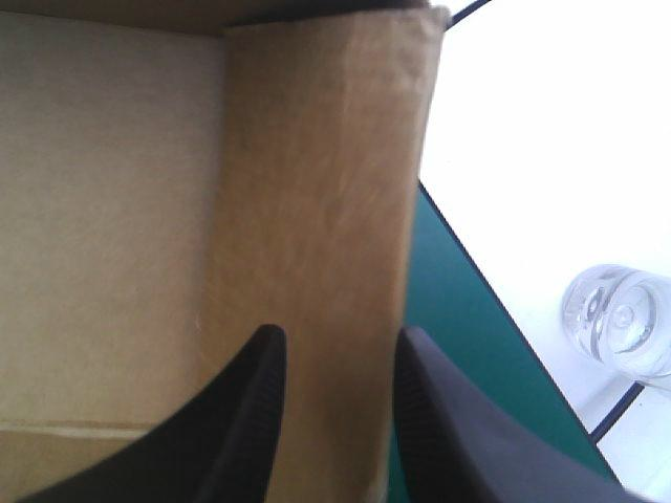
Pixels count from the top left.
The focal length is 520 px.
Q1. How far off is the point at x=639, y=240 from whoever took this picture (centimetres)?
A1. 31.9 cm

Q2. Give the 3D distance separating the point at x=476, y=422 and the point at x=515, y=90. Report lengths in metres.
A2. 0.257 m

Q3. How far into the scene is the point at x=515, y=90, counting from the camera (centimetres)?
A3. 29.8 cm

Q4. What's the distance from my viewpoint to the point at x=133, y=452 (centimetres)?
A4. 7.0 cm

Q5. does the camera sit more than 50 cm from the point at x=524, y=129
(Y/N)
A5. N

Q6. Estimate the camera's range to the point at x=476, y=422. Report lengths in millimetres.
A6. 80 mm

